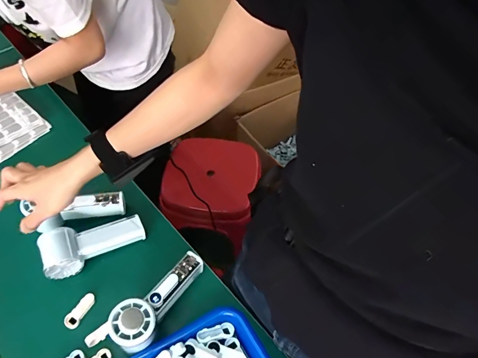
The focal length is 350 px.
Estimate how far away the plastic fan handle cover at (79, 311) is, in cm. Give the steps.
Endpoints: (94, 295), (66, 327)
Real span: about 6.0 cm
Span in the image = sqrt((94 - 66)^2 + (327 - 295)^2) = 43 px
Distance from the camera = focal length * real span / span in the image = 350 * 6.0 / 43 = 48.8 cm
